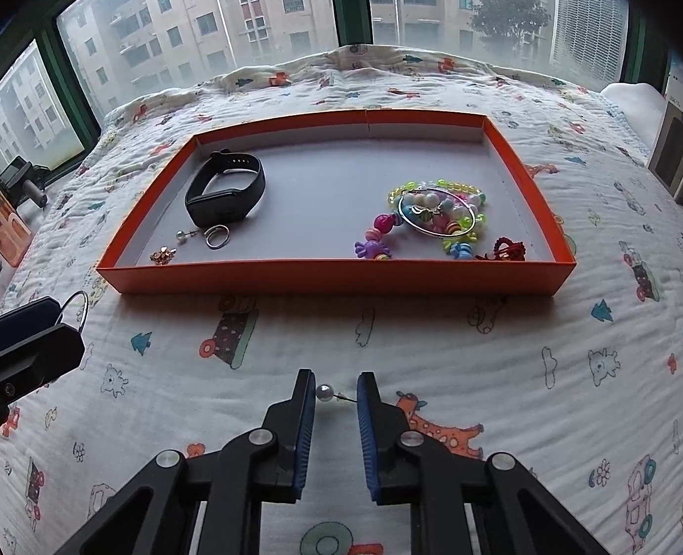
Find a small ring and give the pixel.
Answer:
(217, 238)

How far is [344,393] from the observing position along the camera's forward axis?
5.15 inches

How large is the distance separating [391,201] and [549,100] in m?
0.404

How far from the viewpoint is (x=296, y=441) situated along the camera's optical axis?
0.247ft

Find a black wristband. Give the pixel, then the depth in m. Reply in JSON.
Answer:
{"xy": [226, 193], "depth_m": 0.196}

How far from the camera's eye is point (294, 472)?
0.220ft

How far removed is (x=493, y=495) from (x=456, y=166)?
0.781 ft

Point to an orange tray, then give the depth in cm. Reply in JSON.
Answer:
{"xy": [333, 277], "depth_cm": 15.0}

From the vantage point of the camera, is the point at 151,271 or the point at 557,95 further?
the point at 557,95

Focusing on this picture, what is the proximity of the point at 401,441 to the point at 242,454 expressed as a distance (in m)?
0.044

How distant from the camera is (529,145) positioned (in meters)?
0.256

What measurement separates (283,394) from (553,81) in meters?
0.631

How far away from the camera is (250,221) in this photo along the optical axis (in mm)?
212

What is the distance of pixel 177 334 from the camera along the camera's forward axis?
160mm

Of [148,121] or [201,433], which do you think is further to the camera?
[148,121]

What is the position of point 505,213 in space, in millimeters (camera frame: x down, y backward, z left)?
(-47, -192, -117)

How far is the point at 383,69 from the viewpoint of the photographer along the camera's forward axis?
0.396 metres

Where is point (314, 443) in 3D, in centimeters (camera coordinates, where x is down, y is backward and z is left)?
(7.1, -11.7, 1.1)

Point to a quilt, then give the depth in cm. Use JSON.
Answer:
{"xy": [506, 351], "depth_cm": 13.3}

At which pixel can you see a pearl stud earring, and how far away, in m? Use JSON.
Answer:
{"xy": [325, 392], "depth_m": 0.127}

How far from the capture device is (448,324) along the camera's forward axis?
147 millimetres

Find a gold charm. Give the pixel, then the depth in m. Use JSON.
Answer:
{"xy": [162, 254], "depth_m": 0.200}

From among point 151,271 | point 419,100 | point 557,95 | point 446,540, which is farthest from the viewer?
point 557,95
